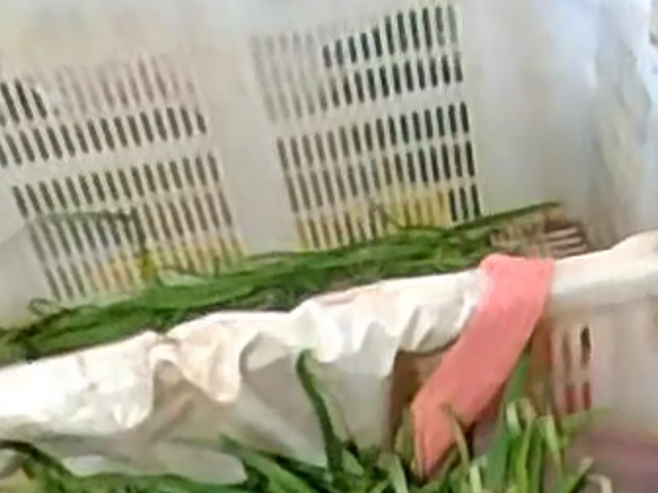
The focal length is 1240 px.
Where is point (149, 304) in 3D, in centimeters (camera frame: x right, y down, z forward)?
(-15.7, 5.1, 117.0)

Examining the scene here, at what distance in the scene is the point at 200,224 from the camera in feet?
3.83

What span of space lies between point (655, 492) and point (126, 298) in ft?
2.25

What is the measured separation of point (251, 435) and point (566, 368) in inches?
7.33

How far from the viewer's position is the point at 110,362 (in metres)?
0.65

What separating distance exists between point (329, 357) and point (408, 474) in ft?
0.27

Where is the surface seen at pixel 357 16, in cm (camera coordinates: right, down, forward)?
(2.5, -19.5, 105.3)

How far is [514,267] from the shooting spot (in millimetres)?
647

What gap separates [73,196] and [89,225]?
35 mm

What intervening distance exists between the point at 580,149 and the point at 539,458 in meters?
0.59

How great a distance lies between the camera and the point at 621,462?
2.012 feet

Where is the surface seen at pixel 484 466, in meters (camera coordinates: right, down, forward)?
(0.082, 0.115, 0.650)

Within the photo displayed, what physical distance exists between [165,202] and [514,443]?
57.7 cm

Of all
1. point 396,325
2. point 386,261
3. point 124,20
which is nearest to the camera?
point 396,325

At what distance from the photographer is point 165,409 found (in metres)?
0.64

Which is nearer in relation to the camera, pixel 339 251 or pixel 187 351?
pixel 187 351

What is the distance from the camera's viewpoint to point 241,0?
1.03 meters

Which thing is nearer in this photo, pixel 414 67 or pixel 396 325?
pixel 396 325

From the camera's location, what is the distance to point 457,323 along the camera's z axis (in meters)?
0.64

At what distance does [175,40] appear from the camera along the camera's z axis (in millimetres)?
1036

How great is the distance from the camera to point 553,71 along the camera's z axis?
1107mm

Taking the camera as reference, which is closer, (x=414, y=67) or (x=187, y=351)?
(x=187, y=351)

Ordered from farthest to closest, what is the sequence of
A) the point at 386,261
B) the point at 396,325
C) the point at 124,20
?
the point at 386,261, the point at 124,20, the point at 396,325
